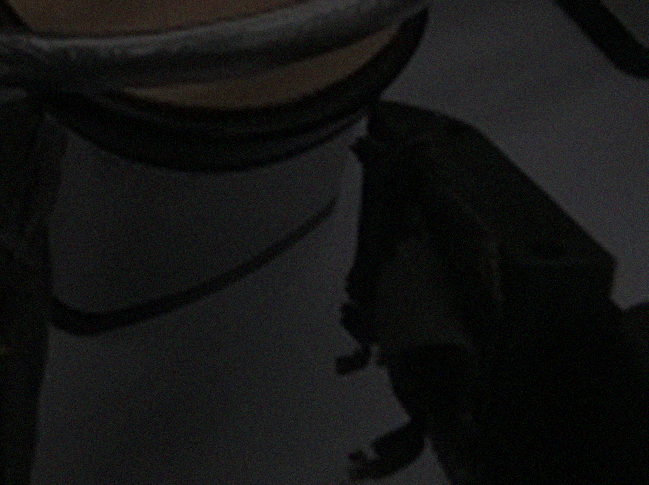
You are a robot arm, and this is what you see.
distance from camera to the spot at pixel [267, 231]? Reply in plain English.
The depth is 11.6 cm.
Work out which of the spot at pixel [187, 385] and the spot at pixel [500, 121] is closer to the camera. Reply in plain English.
The spot at pixel [187, 385], I think.
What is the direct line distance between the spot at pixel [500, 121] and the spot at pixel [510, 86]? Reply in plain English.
That's roughly 0.9 cm.
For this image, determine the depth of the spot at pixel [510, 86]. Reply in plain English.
It's about 18.1 cm away.
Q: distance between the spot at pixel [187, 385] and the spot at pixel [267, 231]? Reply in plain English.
~3.1 cm
